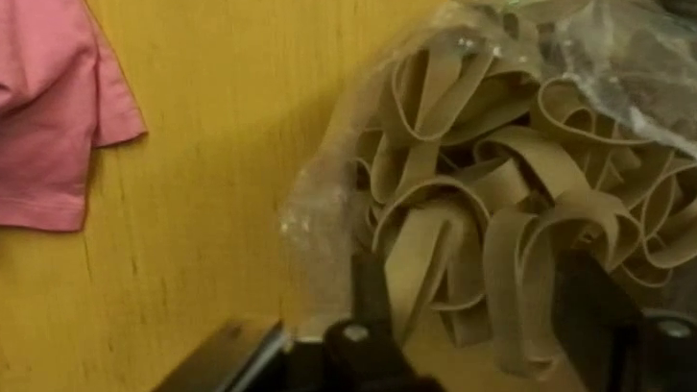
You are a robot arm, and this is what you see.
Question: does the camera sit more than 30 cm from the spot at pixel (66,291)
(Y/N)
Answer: Y.

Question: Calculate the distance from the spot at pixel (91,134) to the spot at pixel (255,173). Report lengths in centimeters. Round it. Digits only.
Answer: 10

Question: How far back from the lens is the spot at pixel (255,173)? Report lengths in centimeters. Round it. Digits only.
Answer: 42

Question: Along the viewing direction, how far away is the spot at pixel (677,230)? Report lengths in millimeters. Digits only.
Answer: 245

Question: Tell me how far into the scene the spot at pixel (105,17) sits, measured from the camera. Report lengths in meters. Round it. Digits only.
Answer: 0.40

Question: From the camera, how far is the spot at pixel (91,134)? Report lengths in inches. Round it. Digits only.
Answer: 16

